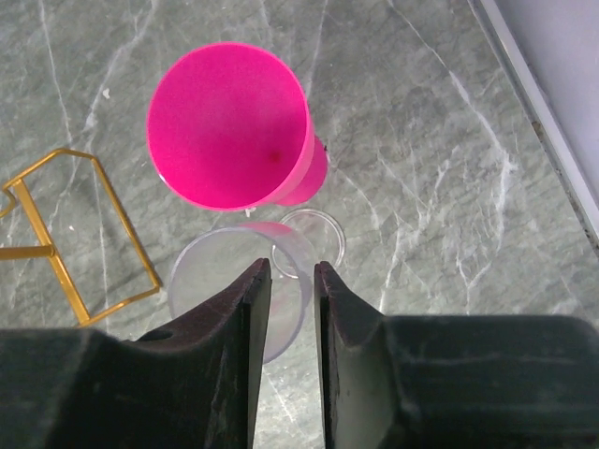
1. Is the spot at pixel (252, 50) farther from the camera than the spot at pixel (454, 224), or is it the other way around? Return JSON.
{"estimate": "spot at pixel (454, 224)"}
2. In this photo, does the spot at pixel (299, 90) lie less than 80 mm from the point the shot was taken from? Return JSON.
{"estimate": false}
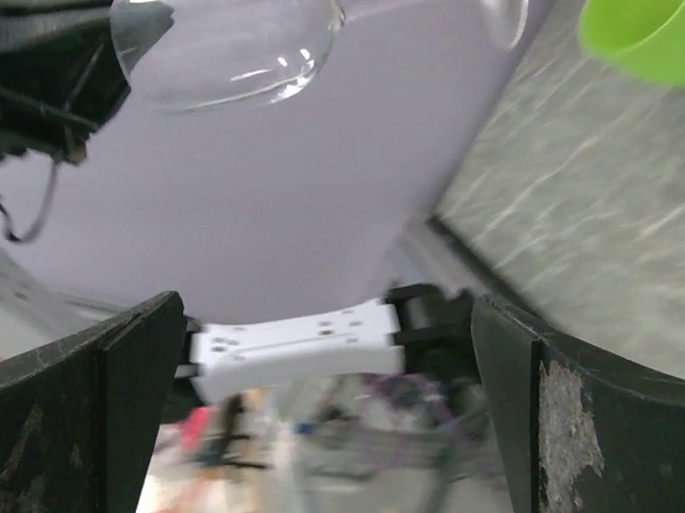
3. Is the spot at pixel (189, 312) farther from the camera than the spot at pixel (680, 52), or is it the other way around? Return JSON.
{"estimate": "spot at pixel (189, 312)"}
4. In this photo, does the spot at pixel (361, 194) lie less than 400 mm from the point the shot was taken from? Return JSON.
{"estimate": false}
